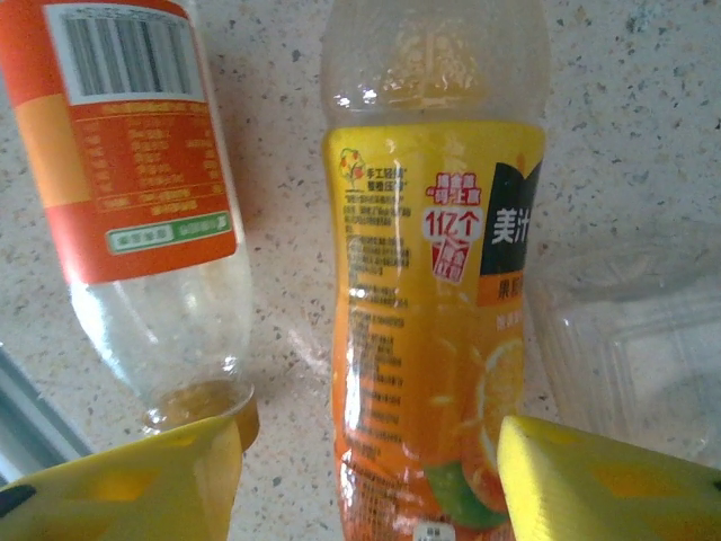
Pulling the orange-labelled bottle @ 147,169 to centre it in the picture: is the leading edge its left or right side?
a) left
b) right
=> b
Would a sideways shift to the camera's right take the gripper toward or away from the orange-labelled bottle @ 147,169?
a) away from
b) toward
=> a
Counting pixel rows from the top of the image, which of the yellow-orange juice bottle @ 428,338 or the orange-labelled bottle @ 147,169 has the higher row index?
a) the yellow-orange juice bottle
b) the orange-labelled bottle
=> a
